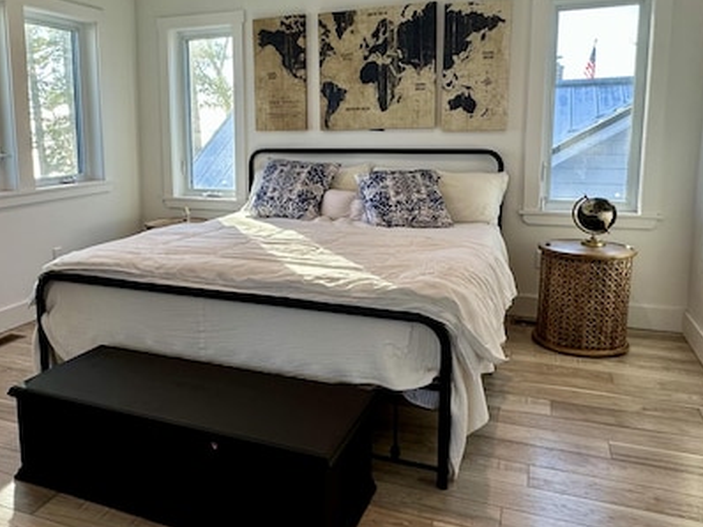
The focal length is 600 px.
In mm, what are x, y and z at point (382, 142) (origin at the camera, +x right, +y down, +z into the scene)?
(200, -834, 4105)

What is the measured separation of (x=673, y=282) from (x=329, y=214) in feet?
6.85

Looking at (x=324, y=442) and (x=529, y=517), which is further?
(x=529, y=517)

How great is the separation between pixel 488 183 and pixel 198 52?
2435mm

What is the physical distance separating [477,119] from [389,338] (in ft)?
7.49

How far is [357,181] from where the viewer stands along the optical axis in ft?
12.6

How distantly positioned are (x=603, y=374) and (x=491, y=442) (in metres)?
1.04

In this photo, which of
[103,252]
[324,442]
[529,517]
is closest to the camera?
[324,442]

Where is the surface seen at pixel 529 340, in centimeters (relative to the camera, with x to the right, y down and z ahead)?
(101, 43, 370)

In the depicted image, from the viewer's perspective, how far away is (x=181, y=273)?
2.27 m

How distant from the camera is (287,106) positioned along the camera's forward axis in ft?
13.8

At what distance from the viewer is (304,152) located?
425 cm

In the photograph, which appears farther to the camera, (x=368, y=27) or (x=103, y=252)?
(x=368, y=27)

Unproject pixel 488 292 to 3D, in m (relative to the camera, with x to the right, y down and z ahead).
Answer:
(0.53, 0.11, 2.49)

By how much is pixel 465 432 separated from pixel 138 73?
3.79m

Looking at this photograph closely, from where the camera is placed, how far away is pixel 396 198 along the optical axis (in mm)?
3543

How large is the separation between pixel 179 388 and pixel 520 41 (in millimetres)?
2996

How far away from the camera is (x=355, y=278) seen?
2.16 m

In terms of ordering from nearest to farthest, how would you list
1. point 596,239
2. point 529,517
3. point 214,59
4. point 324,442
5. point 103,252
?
1. point 324,442
2. point 529,517
3. point 103,252
4. point 596,239
5. point 214,59

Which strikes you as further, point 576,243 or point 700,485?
point 576,243

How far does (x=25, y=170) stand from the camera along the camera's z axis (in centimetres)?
357

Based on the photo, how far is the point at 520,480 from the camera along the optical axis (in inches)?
89.1

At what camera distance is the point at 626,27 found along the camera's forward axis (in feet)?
12.2
